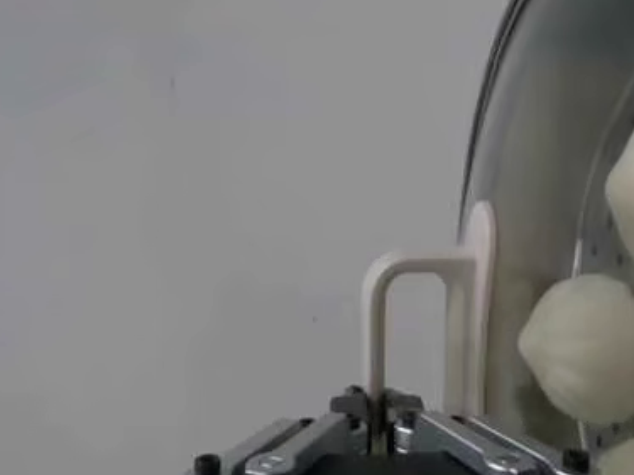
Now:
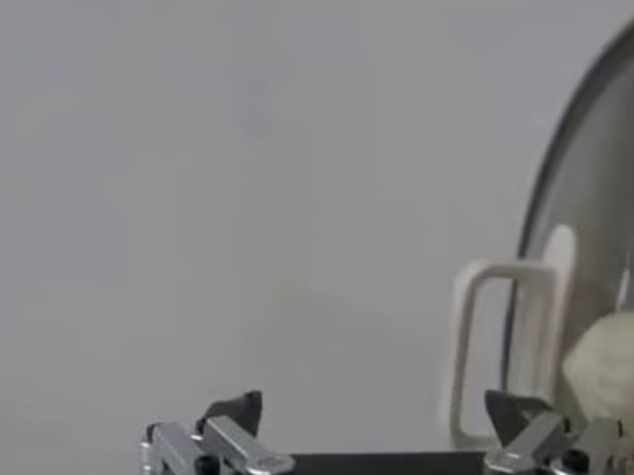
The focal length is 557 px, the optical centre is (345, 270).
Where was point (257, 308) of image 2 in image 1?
[205, 296]
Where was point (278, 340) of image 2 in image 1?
[231, 327]
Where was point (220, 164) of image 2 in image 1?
[145, 145]
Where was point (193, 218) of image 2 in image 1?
[124, 207]
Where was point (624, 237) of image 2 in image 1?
[575, 191]
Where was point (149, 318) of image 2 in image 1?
[92, 318]
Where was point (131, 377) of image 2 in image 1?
[81, 382]
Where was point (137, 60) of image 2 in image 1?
[37, 37]
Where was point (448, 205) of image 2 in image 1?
[396, 165]
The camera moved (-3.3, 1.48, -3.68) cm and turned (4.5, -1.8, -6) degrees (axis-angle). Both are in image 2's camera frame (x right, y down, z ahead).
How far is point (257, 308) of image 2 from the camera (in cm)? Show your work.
In image 1: (205, 296)
Lens distortion: small
Without the rotation = (205, 296) rotated by (-4.5, 1.8, 6) degrees = (218, 326)
Shift in x = 218 - 257 = -39 px
Pixels from centre = 218 - 345 = -127 px
Depth = (focal length * move right - pixels from centre * move ahead) / shift = (557 * (-3.3) - (-127) * (-3.68)) / (-39) = (-1838.1 - 467.36) / (-39) = -2305.46 / (-39) = 59.1 cm
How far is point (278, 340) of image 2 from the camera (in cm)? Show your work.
In image 1: (231, 327)
Lens distortion: small
Without the rotation = (231, 327) rotated by (-4.5, 1.8, 6) degrees = (240, 360)
Shift in x = 240 - 278 = -38 px
Pixels from centre = 240 - 345 = -105 px
Depth = (focal length * move right - pixels from centre * move ahead) / shift = (557 * (-3.3) - (-105) * (-3.68)) / (-38) = (-1838.1 - 386.4) / (-38) = -2224.5 / (-38) = 58.5 cm
